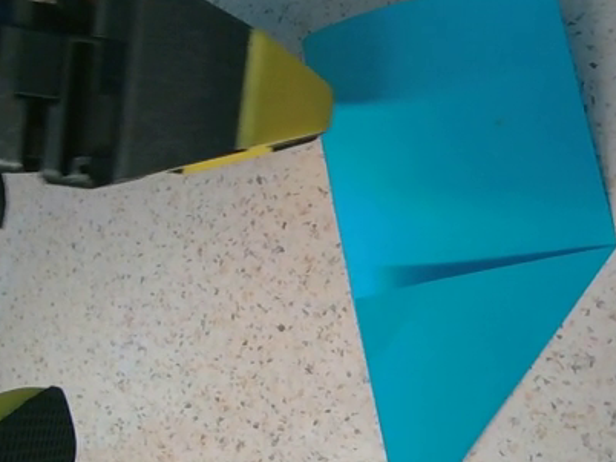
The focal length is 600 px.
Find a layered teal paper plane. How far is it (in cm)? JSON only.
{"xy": [477, 226], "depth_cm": 22.7}
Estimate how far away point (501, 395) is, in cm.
21.9
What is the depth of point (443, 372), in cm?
22.9
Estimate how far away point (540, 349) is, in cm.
21.5
